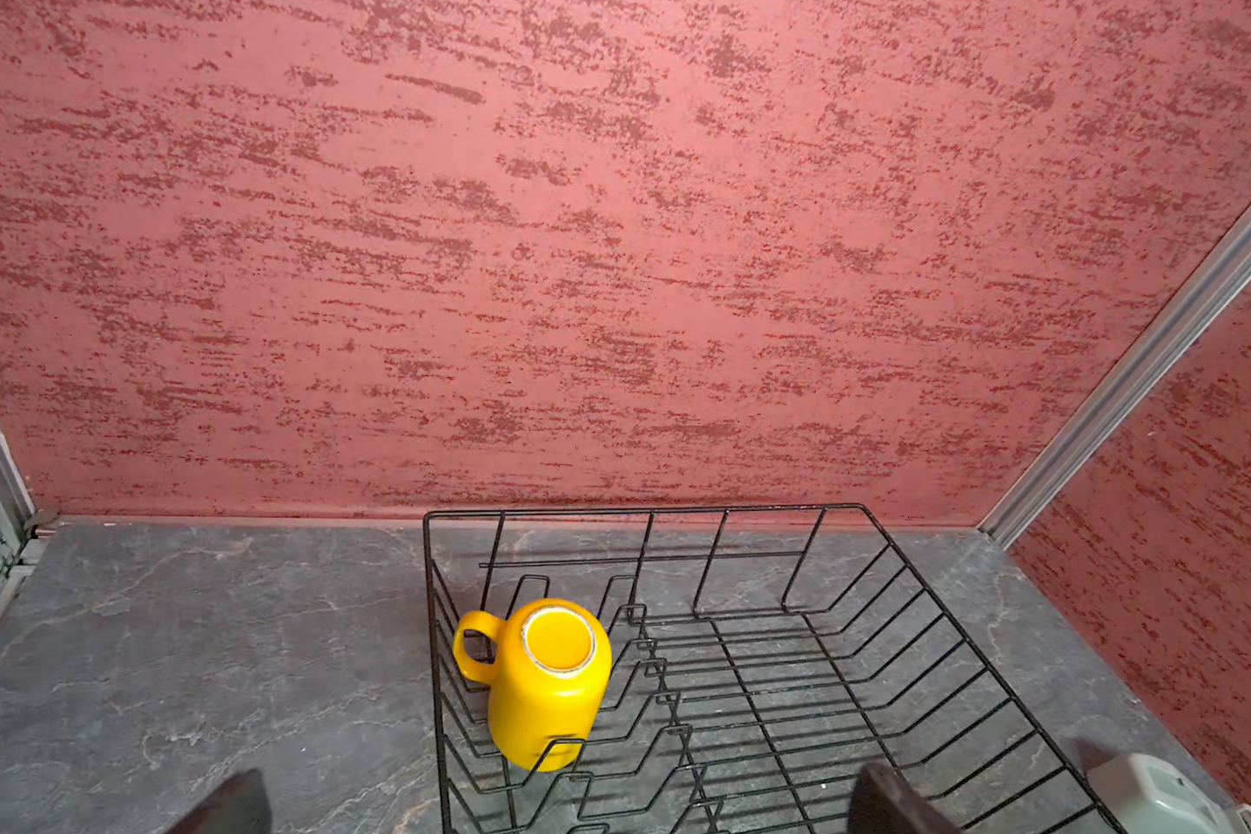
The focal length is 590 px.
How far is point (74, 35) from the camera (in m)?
0.354
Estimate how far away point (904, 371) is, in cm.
64.7
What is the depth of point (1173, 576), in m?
0.682
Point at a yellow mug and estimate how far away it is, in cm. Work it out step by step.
Position in the image: (546, 680)
Edges: (488, 704), (610, 646)
Span in pixels = √((610 − 488)² + (704 − 646)²) = 135 px
True span ≈ 9.2 cm
Distance = focal length × true span ÷ span in pixels = 590 × 9.2 ÷ 135 = 40.2 cm
